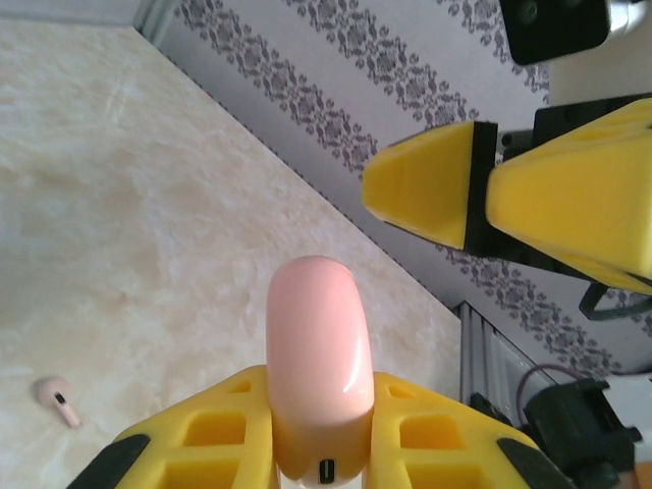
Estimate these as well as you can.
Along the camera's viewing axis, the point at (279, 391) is 2.7 inches out.
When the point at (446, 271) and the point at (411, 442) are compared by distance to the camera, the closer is the point at (411, 442).
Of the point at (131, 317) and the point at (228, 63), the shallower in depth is the point at (131, 317).
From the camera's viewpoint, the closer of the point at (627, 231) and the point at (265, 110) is the point at (627, 231).
